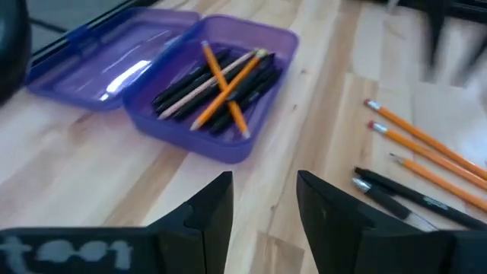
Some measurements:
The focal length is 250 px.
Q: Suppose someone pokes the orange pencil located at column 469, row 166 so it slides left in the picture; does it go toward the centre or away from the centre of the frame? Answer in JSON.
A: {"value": "toward the centre"}
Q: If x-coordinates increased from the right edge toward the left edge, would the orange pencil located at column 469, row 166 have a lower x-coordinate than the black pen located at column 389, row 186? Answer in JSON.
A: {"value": "yes"}
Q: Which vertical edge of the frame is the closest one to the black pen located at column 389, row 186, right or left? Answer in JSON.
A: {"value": "right"}
